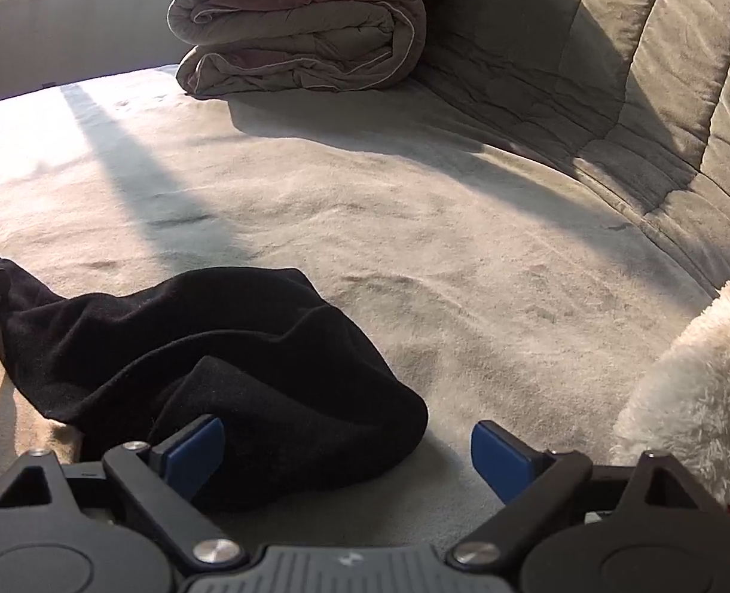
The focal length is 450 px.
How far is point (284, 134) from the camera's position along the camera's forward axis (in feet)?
1.80

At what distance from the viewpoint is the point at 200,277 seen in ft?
0.77

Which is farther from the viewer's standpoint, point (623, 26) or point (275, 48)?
point (275, 48)

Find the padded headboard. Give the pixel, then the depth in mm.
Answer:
(674, 69), 355 mm

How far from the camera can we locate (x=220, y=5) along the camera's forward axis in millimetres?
676

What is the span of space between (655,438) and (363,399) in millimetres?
144

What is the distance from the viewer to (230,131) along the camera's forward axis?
56.4 cm

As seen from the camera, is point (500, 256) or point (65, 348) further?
point (500, 256)

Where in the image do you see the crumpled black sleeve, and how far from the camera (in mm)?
[225,362], 200 mm

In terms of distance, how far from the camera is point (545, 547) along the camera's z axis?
55 mm

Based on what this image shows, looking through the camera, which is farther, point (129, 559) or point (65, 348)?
point (65, 348)

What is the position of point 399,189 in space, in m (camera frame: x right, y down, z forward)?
(0.033, -0.104, 0.421)

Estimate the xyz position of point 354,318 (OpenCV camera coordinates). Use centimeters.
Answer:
(-0.6, 1.3, 27.2)

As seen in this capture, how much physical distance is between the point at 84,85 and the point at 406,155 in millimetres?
1069

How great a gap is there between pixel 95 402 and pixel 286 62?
0.77 meters

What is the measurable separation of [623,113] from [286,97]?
557mm

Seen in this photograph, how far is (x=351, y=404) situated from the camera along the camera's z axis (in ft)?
0.65

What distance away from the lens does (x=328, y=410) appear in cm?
19.8

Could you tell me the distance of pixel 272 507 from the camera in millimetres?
171
